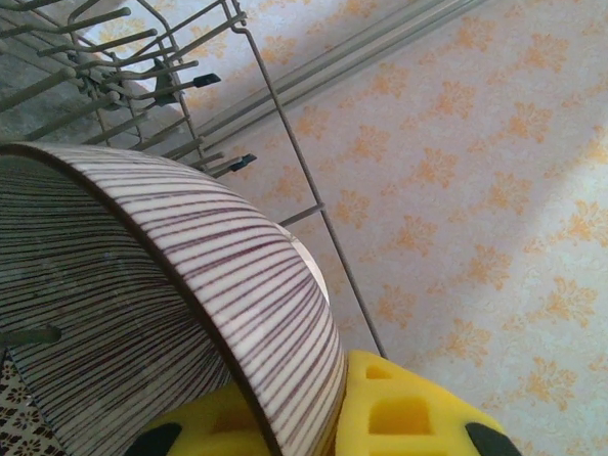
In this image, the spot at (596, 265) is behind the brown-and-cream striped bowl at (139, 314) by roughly 12 inches.
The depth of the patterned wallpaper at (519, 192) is 19 inches.
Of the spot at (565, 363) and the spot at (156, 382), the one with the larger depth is the spot at (565, 363).
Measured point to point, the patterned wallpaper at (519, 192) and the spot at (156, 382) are 19 inches apart.
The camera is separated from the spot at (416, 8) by 21 inches.
